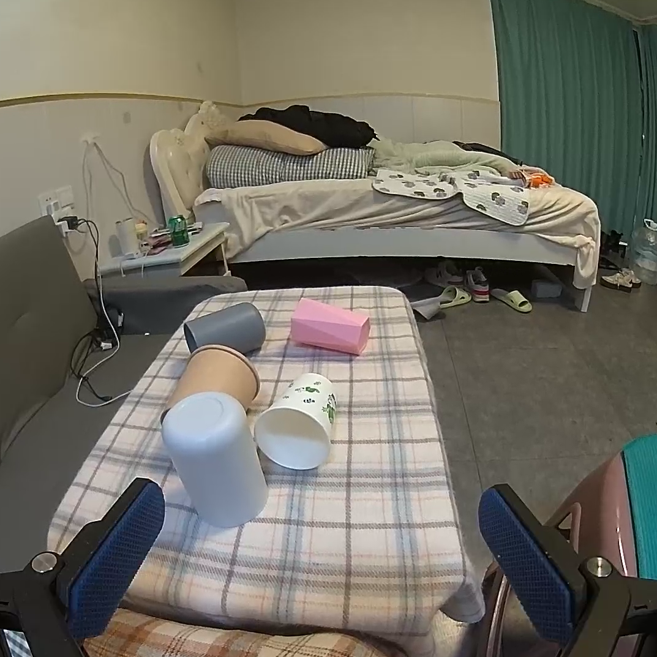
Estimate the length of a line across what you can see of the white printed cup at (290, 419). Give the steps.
True span ≈ 6.5 cm
Endpoints: (259, 415), (332, 425)
Span in the image = √((332 - 259)² + (425 - 415)²) = 74 px
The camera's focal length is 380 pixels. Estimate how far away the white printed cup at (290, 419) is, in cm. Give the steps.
Distance = focal length · true span / span in the image = 380 · 6.5 / 74 = 33.4 cm
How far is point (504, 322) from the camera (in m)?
1.570
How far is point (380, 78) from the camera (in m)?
2.251
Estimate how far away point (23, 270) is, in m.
0.756
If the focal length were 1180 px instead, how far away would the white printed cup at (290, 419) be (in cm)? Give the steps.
Distance = focal length · true span / span in the image = 1180 · 6.5 / 74 = 103.6 cm
